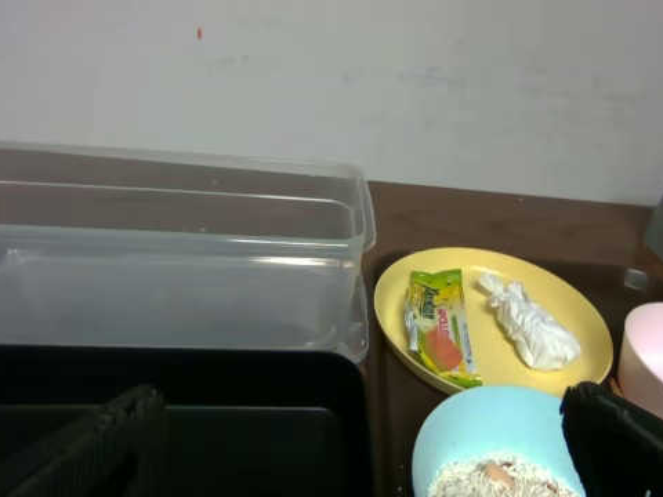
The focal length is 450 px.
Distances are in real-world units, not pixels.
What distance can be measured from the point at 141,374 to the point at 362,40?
0.426m

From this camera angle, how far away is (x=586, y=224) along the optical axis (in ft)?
1.770

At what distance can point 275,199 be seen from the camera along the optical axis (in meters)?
0.391

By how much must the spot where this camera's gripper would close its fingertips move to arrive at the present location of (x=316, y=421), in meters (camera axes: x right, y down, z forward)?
(-0.014, 0.074, 0.186)

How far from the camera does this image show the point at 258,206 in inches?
15.62

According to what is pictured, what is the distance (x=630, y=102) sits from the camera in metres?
0.534

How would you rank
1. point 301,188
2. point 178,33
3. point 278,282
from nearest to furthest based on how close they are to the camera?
1. point 278,282
2. point 301,188
3. point 178,33

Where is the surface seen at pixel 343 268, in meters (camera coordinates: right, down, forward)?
(0.008, 0.013, 0.285)

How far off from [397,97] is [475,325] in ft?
1.034

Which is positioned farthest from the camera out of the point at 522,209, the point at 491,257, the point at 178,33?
the point at 522,209

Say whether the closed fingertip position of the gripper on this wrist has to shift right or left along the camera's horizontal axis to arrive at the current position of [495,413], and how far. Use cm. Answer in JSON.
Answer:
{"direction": "right", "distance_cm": 8.6}

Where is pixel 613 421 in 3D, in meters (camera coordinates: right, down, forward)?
(0.050, 0.031, 0.075)

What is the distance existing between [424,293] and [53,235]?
26.7 centimetres

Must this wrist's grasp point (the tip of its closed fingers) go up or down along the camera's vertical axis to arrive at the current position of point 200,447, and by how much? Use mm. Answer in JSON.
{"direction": "down", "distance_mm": 81}

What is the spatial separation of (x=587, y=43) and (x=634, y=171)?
19.2 cm

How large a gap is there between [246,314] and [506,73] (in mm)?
428

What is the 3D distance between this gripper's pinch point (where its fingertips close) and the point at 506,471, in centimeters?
19.2

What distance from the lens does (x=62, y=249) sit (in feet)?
0.904

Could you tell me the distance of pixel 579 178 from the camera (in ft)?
1.931

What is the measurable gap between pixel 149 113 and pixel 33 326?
343 mm

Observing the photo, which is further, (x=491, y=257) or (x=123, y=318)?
(x=491, y=257)

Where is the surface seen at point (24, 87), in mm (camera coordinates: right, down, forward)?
(-372, -196, 567)

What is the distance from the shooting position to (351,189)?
36.7 centimetres

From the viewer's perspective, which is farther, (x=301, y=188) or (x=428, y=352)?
(x=301, y=188)

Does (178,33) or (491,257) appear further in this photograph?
(178,33)

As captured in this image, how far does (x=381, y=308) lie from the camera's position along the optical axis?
1.145ft

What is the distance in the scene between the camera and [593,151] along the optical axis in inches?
22.38
